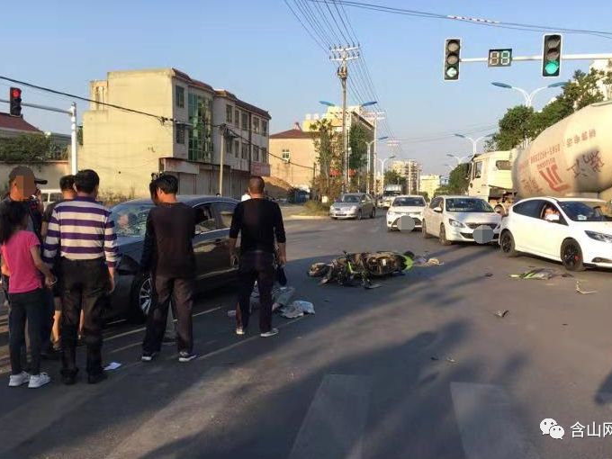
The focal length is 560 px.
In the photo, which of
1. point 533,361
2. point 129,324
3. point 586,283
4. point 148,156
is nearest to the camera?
point 533,361

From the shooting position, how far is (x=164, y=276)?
5395mm

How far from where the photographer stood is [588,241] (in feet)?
35.4

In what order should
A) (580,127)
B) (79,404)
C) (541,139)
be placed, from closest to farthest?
(79,404) → (580,127) → (541,139)

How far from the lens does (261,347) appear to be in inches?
237

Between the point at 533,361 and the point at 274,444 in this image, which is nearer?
the point at 274,444

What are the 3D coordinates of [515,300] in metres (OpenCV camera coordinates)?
(3.22, 1.09, 8.69)

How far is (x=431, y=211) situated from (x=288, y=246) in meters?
5.03

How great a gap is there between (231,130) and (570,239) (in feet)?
158

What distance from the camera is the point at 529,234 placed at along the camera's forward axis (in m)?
12.9

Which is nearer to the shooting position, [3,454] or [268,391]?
[3,454]

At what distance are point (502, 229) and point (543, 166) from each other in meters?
4.64

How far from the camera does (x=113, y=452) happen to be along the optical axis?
3.60 metres

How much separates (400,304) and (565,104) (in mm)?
25168

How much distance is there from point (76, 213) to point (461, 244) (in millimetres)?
14190

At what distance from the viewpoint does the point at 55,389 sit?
4800mm

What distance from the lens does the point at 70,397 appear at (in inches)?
181

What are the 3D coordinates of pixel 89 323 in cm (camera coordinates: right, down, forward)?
(-189, 82, 493)

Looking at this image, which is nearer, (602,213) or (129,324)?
(129,324)

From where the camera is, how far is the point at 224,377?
506cm

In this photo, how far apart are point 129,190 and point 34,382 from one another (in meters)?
45.8

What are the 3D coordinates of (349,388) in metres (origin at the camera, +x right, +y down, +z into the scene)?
(0.37, 1.34, 4.76)

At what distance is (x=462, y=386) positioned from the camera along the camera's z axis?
189 inches
